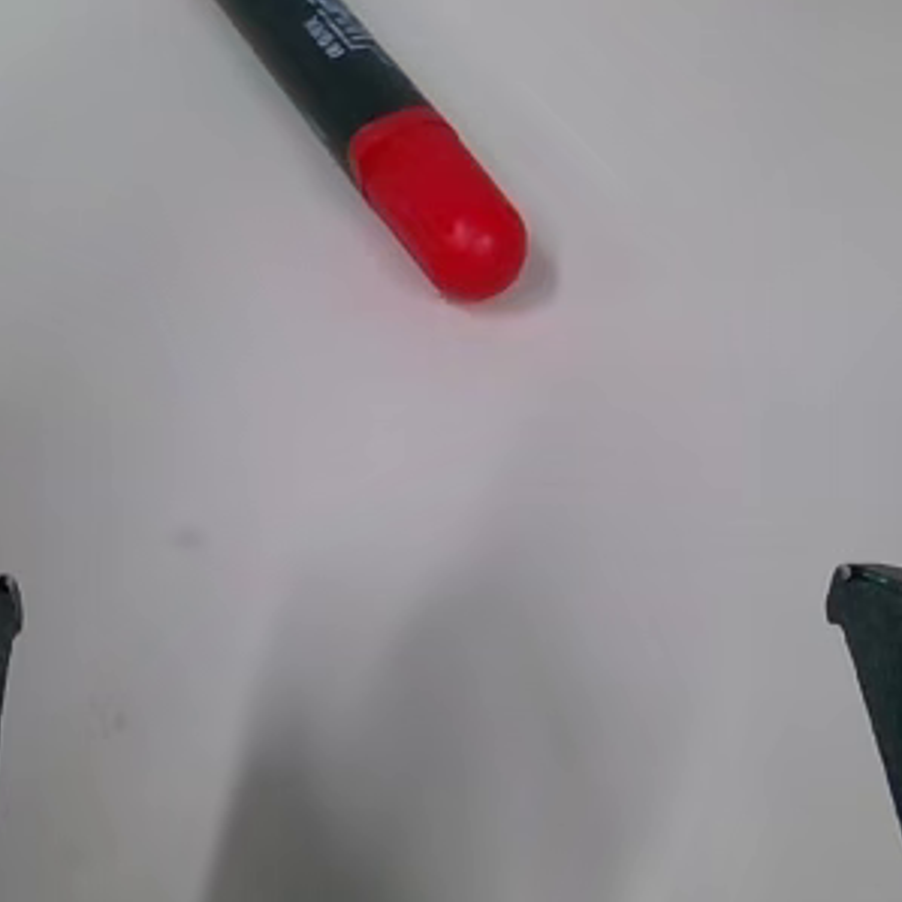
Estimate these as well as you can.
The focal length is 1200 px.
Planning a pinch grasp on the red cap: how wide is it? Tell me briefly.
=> About 1.6 cm, judging by the image.
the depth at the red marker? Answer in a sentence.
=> That's 19.2 cm.
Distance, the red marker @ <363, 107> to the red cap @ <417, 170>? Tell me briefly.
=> Close to 1.8 cm.
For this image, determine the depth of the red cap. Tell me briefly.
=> Close to 18.3 cm.
